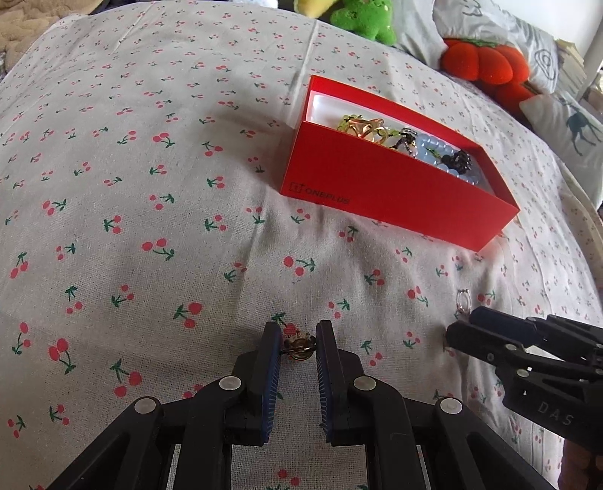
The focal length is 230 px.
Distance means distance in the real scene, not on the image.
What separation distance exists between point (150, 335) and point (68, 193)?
11.3cm

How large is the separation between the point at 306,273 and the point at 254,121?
0.472 ft

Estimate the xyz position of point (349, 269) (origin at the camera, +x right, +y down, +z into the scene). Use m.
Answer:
(0.028, 0.010, 0.166)

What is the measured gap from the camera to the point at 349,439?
0.213 feet

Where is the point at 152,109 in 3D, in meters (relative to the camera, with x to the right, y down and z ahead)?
(-0.127, -0.123, 0.188)

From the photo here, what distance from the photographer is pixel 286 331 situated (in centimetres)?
13.1

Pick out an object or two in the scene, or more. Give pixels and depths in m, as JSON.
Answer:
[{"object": "red box", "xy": [384, 190], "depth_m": 0.174}]

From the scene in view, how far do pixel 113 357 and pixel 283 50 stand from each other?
410 mm

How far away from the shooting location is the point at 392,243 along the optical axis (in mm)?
184

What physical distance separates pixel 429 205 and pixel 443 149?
79 mm

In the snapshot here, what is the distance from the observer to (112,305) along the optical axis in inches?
4.36

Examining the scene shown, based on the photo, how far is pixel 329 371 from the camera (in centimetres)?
8.3

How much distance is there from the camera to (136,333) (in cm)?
10.7

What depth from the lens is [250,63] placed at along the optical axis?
27.6cm

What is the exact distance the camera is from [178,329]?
0.377 feet

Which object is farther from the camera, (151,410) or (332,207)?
(332,207)

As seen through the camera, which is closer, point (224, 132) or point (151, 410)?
point (151, 410)

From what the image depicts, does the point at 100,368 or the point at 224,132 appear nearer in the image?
the point at 100,368
